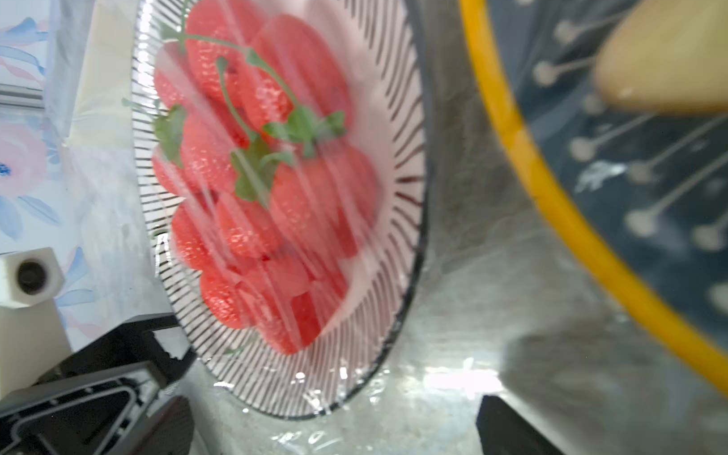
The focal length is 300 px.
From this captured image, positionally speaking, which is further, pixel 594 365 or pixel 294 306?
pixel 294 306

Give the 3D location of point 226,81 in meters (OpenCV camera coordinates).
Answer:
(-0.056, -0.055, 0.119)

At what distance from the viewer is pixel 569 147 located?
0.061 metres

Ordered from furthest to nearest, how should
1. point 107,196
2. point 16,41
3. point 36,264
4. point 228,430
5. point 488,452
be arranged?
point 16,41 > point 107,196 > point 228,430 > point 36,264 > point 488,452

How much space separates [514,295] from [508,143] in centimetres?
5.6

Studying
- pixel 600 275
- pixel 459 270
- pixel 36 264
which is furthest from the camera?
pixel 36 264

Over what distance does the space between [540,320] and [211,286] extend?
0.138 metres

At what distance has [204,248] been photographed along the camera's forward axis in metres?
0.139

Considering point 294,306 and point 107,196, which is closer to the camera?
point 294,306

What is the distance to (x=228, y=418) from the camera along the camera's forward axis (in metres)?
0.244

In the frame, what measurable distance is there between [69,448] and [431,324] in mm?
196

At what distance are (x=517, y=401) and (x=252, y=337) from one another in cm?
13.0

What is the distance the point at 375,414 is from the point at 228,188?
0.394ft

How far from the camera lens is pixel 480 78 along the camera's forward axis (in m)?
0.067

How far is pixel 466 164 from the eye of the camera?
10.6 cm

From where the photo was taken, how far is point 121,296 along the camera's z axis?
412 millimetres

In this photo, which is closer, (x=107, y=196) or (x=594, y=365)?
(x=594, y=365)

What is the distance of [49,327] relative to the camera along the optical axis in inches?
7.27

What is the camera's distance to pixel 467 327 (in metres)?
0.112

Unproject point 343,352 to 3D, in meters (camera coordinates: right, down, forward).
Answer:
(-0.009, 0.046, 0.115)

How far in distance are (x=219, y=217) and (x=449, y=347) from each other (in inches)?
4.23

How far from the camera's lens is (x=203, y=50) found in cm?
12.2

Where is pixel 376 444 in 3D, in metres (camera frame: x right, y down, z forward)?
(0.006, 0.101, 0.146)
